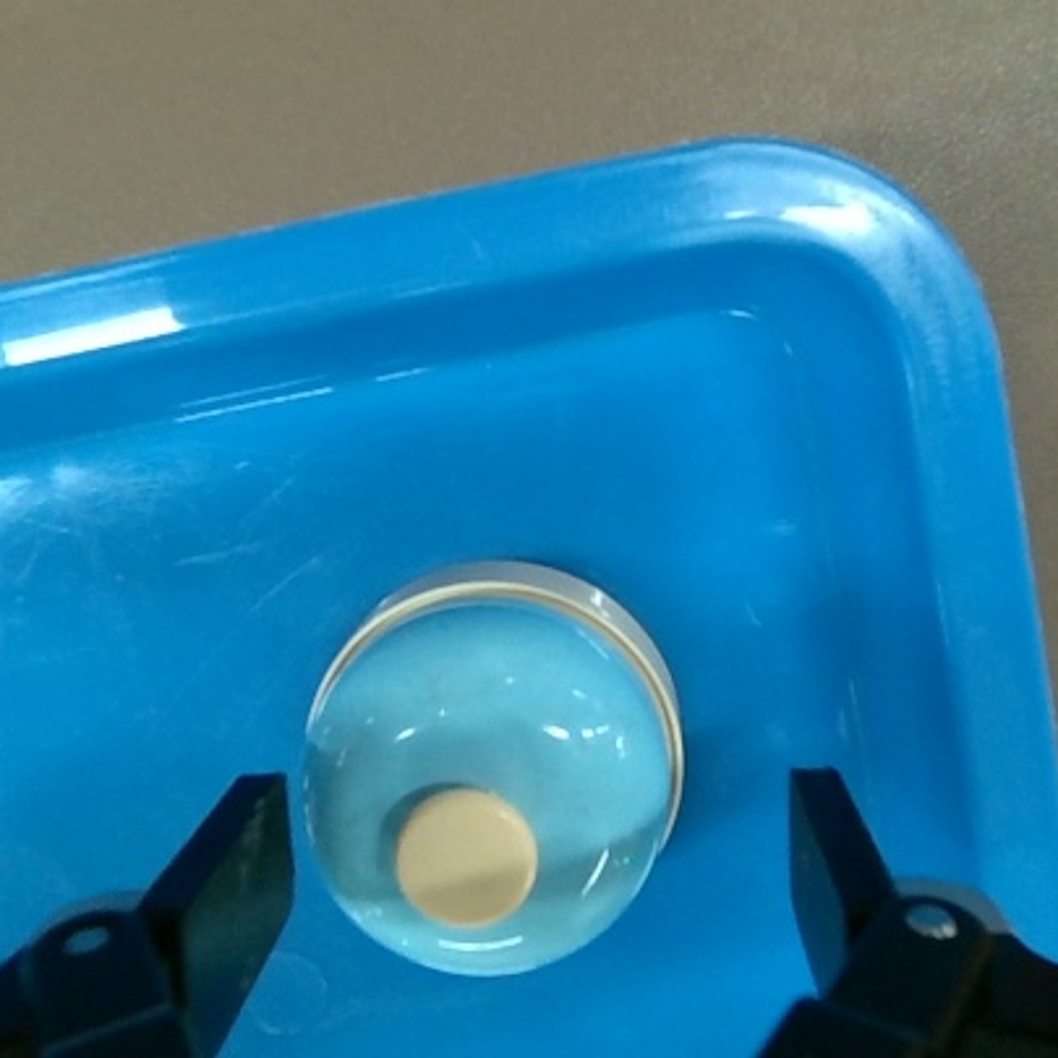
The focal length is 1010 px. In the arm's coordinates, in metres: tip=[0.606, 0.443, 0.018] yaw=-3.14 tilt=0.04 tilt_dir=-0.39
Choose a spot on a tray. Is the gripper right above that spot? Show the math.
Tray: pixel (84, 515)
Where the gripper would land: (537, 803)
Gap right in the picture ≈ -0.081 m
Gap up in the picture ≈ 0.045 m
Picture right, in the arm's axes = (cos(yaw), sin(yaw)) = (cos(-3.14), sin(-3.14)) = (-1.000, -0.002)
Picture up, in the arm's axes = (-sin(yaw), cos(yaw)) = (0.002, -1.000)
Move = gap right × picture right + gap up × picture up = -0.081 × (-1.000, -0.002) + 0.045 × (0.002, -1.000) = (0.081, -0.045) m
Goal = tip + move = (0.606, 0.443) + (0.081, -0.045) = (0.687, 0.398) m
Length of the move = √(0.081² + (-0.045)²) = 0.093 m
Lined up (within 0.02 m)? 0.093 ≥ 0.02, so no
